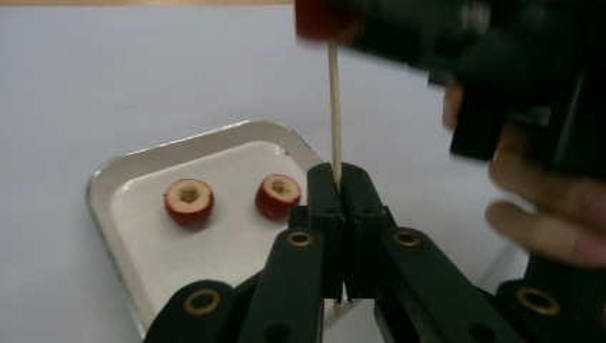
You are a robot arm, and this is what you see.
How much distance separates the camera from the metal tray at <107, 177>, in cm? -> roughly 19.0cm
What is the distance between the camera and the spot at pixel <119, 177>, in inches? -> roughly 7.8in
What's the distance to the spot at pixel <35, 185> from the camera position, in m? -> roughly 0.189m
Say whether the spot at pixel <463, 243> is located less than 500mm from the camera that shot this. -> yes
